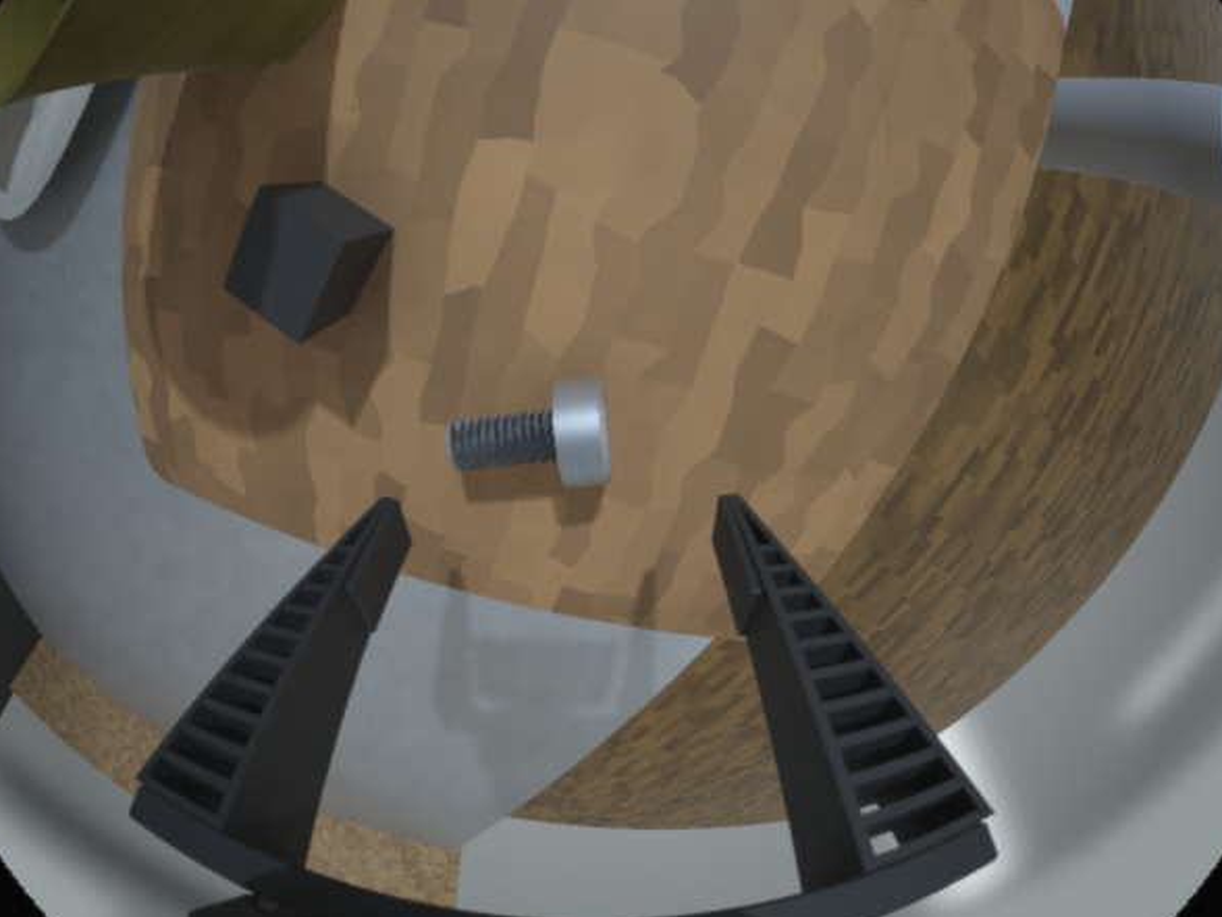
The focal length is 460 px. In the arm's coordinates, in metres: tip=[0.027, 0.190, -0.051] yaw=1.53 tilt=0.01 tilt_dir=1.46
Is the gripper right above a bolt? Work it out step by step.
Bolt: at (537, 437)
Where the gripper would land: (561, 460)
Error right in the picture ≈ -0.007 m
Error up in the picture ≈ 0.003 m
Picture right, in the arm's axes = (cos(yaw), sin(yaw)) = (cos(1.53), sin(1.53)) = (0.041, 0.999)
Picture up, in the arm's axes = (-sin(yaw), cos(yaw)) = (-0.999, 0.041)
Move = error right × picture right + error up × picture up = -0.007 × (0.041, 0.999) + 0.003 × (-0.999, 0.041) = (-0.003, -0.007) m
Target = tip + move = (0.027, 0.190) + (-0.003, -0.007) = (0.024, 0.183) m
Distance to move = √((-0.003)² + (-0.007)²) = 0.008 m
Lined up (within 0.02 m)? 0.008 < 0.02, so yes
